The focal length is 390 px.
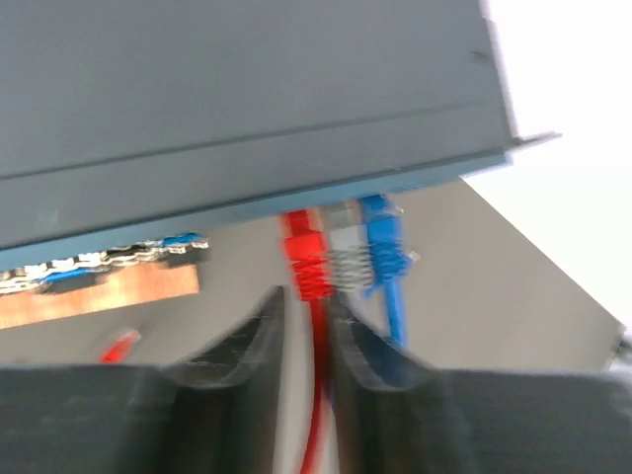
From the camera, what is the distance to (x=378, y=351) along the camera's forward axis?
0.085 meters

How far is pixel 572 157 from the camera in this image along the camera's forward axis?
15.79 inches

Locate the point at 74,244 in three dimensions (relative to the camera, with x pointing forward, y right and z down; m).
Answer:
(0.092, -0.058, 0.001)

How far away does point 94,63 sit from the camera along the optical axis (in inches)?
3.67

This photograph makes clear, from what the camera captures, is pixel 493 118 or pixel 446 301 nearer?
pixel 493 118

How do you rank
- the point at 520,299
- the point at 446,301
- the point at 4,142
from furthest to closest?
1. the point at 520,299
2. the point at 446,301
3. the point at 4,142

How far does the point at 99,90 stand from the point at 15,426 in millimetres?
84

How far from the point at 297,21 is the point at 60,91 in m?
0.063

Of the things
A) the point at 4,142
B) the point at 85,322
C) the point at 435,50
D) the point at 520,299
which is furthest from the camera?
the point at 520,299

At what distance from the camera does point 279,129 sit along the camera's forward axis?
105mm

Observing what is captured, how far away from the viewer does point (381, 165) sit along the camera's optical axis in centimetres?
11.3

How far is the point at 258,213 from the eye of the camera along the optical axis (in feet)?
0.342

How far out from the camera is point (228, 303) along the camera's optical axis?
0.394 meters

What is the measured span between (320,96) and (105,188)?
6.1 cm

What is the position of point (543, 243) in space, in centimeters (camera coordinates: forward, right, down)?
(50.6, 30.0, 0.4)

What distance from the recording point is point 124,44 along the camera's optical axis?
95 mm

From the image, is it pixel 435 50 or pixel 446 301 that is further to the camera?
pixel 446 301

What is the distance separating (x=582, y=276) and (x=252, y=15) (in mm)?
569

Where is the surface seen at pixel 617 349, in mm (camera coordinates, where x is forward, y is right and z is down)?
(558, 441, 159)

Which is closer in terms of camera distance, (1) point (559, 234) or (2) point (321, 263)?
(2) point (321, 263)

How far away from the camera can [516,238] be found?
0.501 m

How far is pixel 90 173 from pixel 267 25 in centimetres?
6.0

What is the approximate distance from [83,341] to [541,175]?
1.689 feet
